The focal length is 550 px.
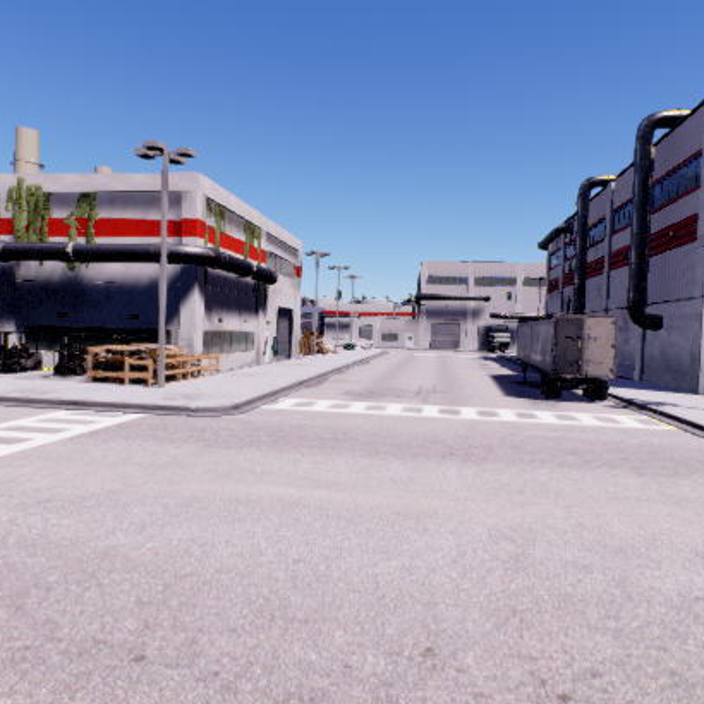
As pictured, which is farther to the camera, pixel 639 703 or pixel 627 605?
pixel 627 605

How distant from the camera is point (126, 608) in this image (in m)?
5.74

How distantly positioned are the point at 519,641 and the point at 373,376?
30.0 meters

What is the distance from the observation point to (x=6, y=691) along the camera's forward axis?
14.5ft

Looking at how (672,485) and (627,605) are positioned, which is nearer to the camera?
(627,605)

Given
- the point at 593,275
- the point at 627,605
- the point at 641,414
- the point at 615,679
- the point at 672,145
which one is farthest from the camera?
the point at 593,275

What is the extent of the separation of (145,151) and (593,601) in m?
22.8

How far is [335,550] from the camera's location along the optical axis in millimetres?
7393

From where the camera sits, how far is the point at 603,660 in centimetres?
503

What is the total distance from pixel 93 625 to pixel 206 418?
12439 millimetres

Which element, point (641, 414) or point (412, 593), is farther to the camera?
point (641, 414)

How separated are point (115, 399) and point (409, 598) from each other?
16082mm

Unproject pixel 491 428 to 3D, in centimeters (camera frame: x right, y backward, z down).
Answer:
(444, -1731, 243)

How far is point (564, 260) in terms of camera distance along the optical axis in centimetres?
5839

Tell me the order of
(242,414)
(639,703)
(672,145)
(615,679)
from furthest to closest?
(672,145) > (242,414) > (615,679) > (639,703)

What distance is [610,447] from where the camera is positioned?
14866mm

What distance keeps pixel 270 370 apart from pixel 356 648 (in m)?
30.3

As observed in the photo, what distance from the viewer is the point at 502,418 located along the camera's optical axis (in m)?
19.5

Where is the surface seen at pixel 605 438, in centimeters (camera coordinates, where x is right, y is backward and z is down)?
(748, -1611, 257)

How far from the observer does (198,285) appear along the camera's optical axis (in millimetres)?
30217

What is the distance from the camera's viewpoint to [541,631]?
5.51m

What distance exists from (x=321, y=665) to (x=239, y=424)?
12.2m

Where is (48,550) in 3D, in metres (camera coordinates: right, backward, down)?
(-3.90, -7.15, 2.56)
